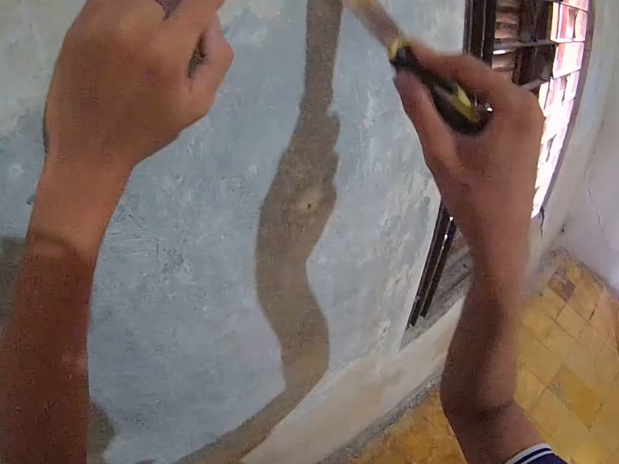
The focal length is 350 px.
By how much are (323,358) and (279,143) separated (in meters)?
0.42

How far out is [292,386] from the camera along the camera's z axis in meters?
0.57

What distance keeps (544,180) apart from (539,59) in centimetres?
52.3

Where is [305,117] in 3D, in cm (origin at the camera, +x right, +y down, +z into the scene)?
(-0.2, -9.5, 27.6)

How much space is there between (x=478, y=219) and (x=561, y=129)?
3.394ft

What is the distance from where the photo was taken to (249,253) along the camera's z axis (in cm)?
32.5

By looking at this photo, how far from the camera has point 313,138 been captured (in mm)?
295

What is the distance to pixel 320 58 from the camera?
25.1cm

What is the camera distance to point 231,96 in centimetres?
22.7

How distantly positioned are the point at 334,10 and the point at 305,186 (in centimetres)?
16.1

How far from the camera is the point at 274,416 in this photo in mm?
618

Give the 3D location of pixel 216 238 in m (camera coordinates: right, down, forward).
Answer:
(-0.080, 0.006, 0.292)

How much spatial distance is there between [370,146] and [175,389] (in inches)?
14.58

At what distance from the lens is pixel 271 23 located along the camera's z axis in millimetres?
212

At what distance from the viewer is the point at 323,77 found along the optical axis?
264 millimetres

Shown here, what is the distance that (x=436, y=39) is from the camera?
0.31 metres

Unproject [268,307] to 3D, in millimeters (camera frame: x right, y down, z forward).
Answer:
(-47, 88, 394)

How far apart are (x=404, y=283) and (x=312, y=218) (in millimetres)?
308
